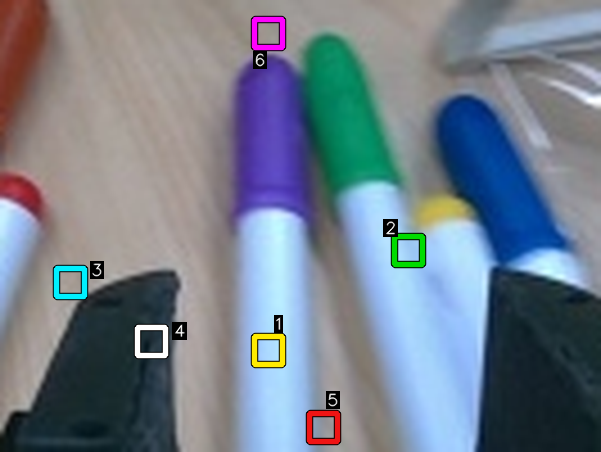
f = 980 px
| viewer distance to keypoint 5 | 7.6 inches |
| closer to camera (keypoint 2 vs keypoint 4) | Keypoint 4 |
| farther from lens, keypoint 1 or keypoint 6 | Keypoint 6 |
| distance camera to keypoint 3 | 8.0 inches |
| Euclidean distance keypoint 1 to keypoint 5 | 0.8 inches |
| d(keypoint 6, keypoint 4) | 7.0 inches |
